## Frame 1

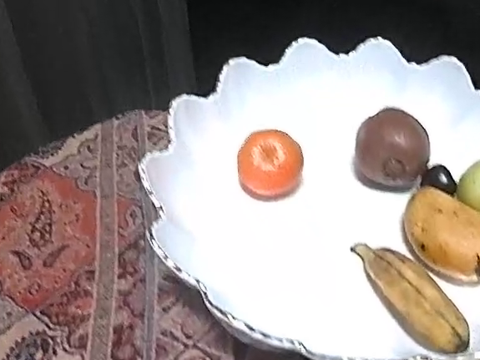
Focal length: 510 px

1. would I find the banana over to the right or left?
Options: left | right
right
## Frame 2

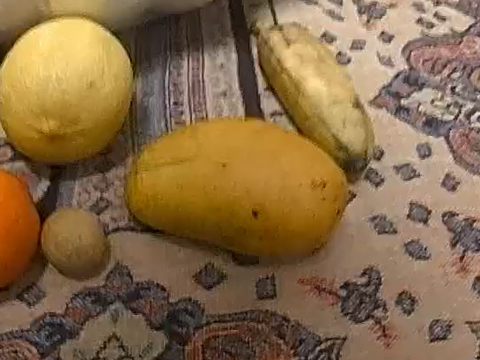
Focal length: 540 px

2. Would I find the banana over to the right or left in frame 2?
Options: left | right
right
